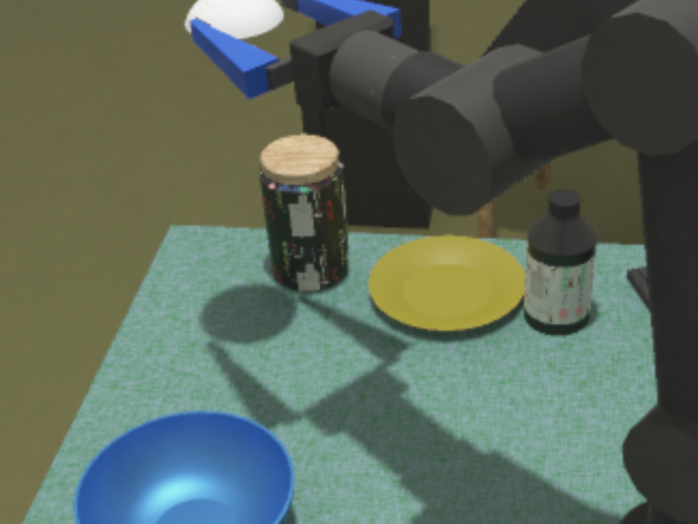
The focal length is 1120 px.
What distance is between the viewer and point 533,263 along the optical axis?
3.586 feet

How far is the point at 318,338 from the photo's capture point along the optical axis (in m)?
1.148

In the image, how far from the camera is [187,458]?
990 millimetres

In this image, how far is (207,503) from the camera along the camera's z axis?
968 millimetres

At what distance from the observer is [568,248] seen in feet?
3.502

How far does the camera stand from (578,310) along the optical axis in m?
1.112

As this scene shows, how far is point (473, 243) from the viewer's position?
1240 mm

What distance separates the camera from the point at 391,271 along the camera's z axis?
121.3 centimetres
